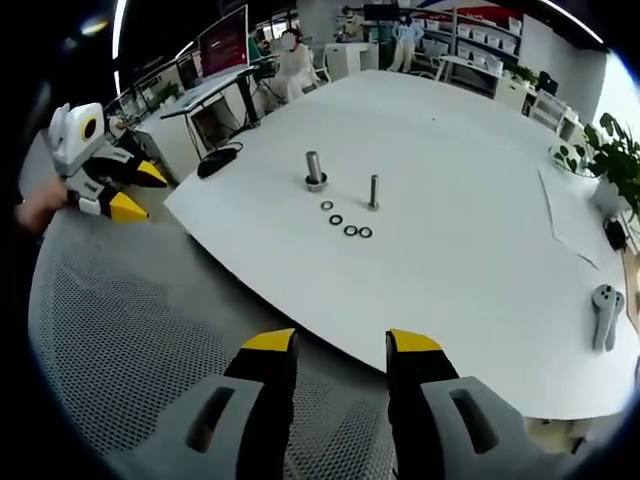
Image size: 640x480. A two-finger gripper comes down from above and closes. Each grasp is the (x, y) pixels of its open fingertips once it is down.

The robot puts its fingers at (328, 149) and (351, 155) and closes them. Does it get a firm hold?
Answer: No

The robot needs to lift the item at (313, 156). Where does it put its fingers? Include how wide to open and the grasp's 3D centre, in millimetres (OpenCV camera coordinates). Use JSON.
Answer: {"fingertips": [[301, 174], [328, 166]], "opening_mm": 44, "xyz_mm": [-27, -112, 321]}

